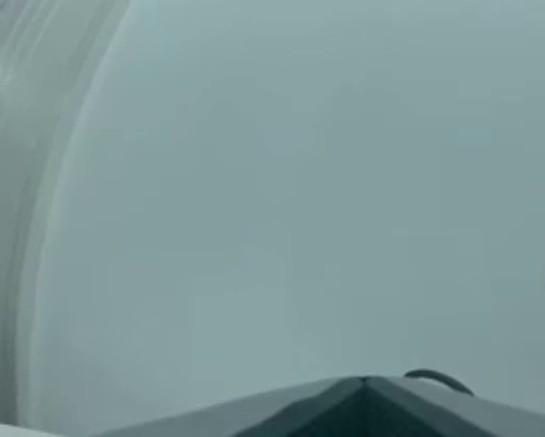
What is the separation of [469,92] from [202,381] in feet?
1.428

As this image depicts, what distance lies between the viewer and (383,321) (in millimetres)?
282

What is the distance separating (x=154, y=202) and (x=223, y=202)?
89 millimetres

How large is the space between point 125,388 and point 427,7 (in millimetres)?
597

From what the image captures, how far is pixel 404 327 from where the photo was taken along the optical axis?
275 mm

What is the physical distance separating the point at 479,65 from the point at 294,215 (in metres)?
0.280

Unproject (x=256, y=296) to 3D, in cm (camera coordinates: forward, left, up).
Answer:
(32.2, 1.7, -7.9)

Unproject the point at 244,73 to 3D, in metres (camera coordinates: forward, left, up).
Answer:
(0.374, 0.039, 0.175)

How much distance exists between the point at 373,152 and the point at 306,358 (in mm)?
223

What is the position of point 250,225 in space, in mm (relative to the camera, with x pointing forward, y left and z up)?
(337, 23, -8)

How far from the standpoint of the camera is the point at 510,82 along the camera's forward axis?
0.278m

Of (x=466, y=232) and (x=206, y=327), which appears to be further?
(x=206, y=327)

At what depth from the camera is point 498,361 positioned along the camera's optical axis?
0.239 metres

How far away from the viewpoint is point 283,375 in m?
0.301

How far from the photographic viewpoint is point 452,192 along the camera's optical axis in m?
0.281

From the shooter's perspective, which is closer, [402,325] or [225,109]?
[402,325]

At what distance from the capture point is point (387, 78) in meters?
0.322

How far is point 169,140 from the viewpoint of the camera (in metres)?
0.386

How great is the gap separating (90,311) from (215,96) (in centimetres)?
30.2

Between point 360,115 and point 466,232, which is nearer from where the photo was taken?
point 466,232

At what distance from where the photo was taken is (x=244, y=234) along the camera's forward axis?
33.7 centimetres
